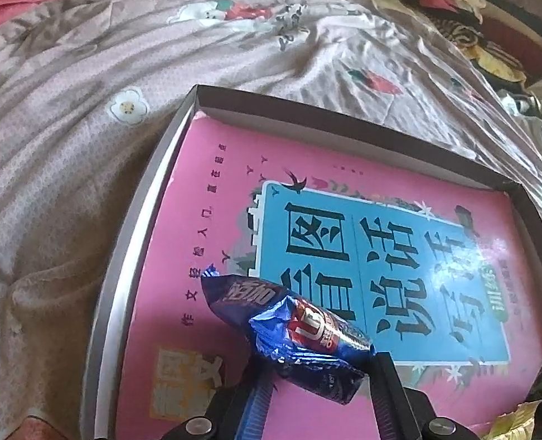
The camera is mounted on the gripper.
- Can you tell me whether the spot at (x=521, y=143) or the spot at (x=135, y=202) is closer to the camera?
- the spot at (x=135, y=202)
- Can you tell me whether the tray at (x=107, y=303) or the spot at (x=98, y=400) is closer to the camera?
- the spot at (x=98, y=400)
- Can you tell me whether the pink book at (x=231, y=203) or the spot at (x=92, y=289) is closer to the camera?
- the spot at (x=92, y=289)
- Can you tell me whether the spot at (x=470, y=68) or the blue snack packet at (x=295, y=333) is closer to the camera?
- the blue snack packet at (x=295, y=333)
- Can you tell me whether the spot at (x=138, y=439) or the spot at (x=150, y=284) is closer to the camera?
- the spot at (x=138, y=439)
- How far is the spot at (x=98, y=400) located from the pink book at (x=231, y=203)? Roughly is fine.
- 13 cm
